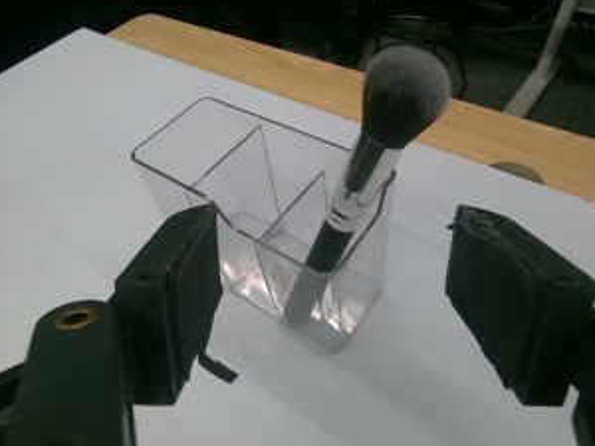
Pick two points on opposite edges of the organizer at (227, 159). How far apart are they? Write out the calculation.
Real span ~ 15.1 cm
Edges: (142, 144), (383, 273)
Span in pixels = sqrt((383 - 142)**2 + (273 - 144)**2) = 273 px
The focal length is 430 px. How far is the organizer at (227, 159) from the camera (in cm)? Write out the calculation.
Distance from the camera = focal length * real span / span in pixels = 430 * 15.1 / 273 = 23.8 cm
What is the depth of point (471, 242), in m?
0.092
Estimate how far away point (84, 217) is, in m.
0.343
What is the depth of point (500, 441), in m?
0.215
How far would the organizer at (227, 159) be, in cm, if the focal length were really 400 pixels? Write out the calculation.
Distance from the camera = focal length * real span / span in pixels = 400 * 15.1 / 273 = 22.1 cm
